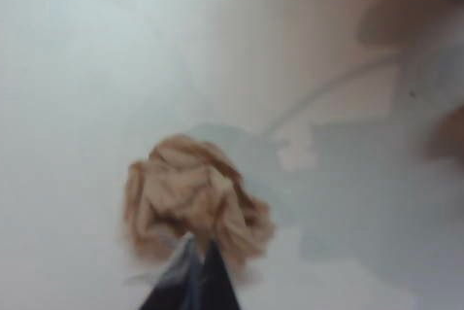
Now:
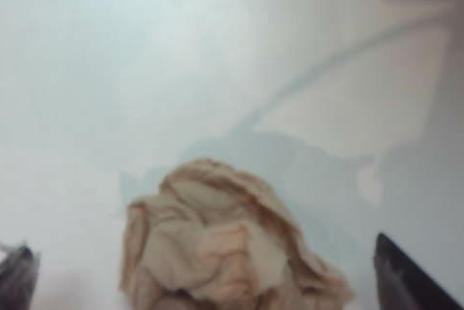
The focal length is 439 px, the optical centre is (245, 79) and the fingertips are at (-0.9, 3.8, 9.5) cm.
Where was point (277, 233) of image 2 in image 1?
[227, 176]
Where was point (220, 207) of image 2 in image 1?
[190, 164]
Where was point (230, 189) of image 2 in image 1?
[197, 152]
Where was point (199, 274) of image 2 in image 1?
[179, 199]
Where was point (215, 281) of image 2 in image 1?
[189, 204]
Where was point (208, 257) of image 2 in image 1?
[185, 188]
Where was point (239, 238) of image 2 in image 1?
[205, 176]
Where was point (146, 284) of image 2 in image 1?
[145, 209]
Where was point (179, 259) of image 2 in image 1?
[166, 191]
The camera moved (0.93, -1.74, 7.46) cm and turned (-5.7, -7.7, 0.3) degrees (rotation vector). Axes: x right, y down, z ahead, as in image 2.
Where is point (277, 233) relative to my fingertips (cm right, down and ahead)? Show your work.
Same point in image 1: (227, 176)
Lens distortion: small
With the camera's turn undone = (227, 176) rotated by (5.7, 7.7, -0.3) degrees = (286, 131)
Parallax in y = 131 - 233 = -102 px
Pixels from centre = 131 - 79 = 52 px
Depth = (focal length × move down - pixels from centre × move ahead) / parallax = (439 × (-1.74) - 52 × 7.46) / (-102) = (-763.86 - 387.92) / (-102) = -1151.78 / (-102) = 11.3 cm
Right of the camera = (x - centre x) × depth / focal length = (277 - 245) × 11.3 / 439 = 0.8 cm
Down from the camera = (y - centre y) × depth / focal length = (233 - 79) × 11.3 / 439 = 4.0 cm
From the fingertips = (right, down, depth) - fingertips = (0.8, 4.0, 11.3) - (-0.9, 3.8, 9.5) = (1.7, 0.2, 1.8) cm
Between the fingers? no
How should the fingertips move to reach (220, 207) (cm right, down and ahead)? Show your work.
Same point in image 1: (190, 164)
Lens distortion: small
With the camera's turn undone = (190, 164) rotated by (5.7, 7.7, -0.3) degrees = (250, 119)
Parallax in y = 119 - 207 = -88 px
Pixels from centre = 119 - 79 = 40 px
Depth = (focal length × move down - pixels from centre × move ahead) / parallax = (439 × (-1.74) - 40 × 7.46) / (-88) = (-763.86 - 298.4) / (-88) = -1062.26 / (-88) = 12.1 cm
Right of the camera = (x - centre x) × depth / focal length = (220 - 245) × 12.1 / 439 = -0.7 cm
Down from the camera = (y - centre y) × depth / focal length = (207 - 79) × 12.1 / 439 = 3.5 cm
From the fingertips = (right, down, depth) - fingertips = (-0.7, 3.5, 12.1) - (-0.9, 3.8, 9.5) = (0.2, -0.3, 2.6) cm
Between the fingers? no
